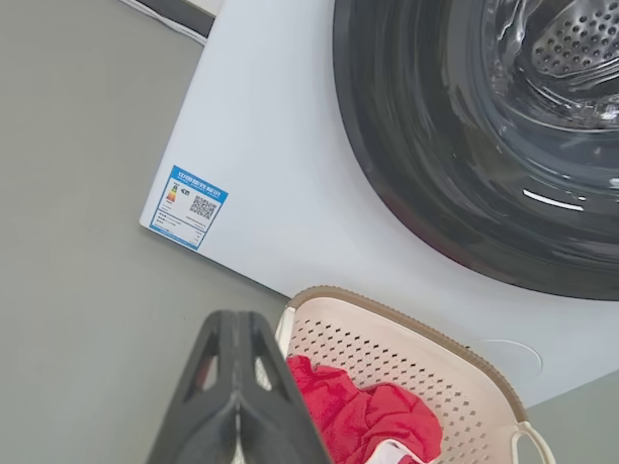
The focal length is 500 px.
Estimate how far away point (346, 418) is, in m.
0.543
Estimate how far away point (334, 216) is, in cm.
53.2
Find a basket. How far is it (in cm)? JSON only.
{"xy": [341, 329], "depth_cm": 54.8}
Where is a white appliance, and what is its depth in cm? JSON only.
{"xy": [278, 212], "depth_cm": 54.9}
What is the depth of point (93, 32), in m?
0.839
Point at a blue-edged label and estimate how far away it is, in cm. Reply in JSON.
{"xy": [192, 199], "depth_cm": 56.6}
